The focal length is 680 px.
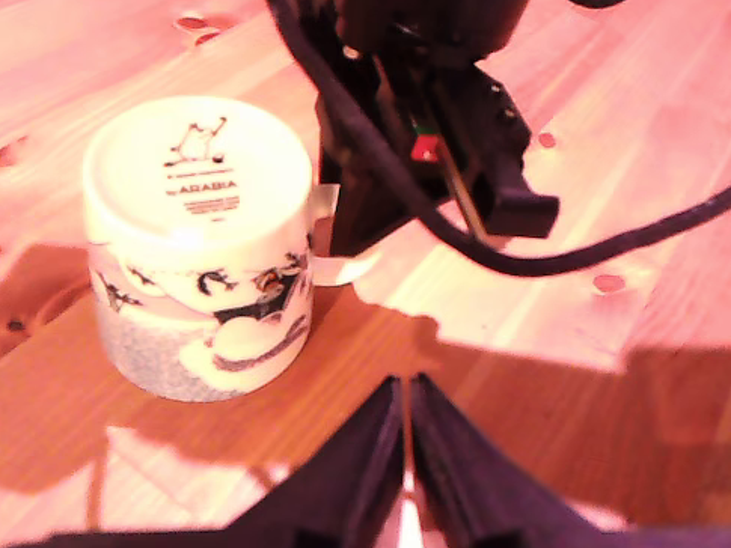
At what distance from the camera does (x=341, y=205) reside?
23.7 centimetres

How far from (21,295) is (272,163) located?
12.4cm

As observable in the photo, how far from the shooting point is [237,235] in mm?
201

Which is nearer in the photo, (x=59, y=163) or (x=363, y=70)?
(x=363, y=70)

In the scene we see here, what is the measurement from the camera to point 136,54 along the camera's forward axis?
15.01 inches

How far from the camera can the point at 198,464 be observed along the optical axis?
0.789 feet

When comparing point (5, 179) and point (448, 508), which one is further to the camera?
point (5, 179)

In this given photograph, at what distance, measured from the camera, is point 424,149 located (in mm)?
188

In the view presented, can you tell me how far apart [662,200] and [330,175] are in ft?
0.672

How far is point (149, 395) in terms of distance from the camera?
0.254 metres

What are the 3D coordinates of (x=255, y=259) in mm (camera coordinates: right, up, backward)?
(-33, 4, -208)

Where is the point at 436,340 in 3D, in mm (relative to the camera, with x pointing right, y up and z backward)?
(30, -28, -287)

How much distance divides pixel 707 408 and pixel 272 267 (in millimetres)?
195

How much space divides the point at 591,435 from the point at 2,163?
283mm

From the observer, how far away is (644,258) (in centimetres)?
33.4

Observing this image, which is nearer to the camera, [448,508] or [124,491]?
[448,508]

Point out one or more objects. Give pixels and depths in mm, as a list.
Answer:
- cup (199, 256): 200 mm

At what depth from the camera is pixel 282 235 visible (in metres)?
0.211
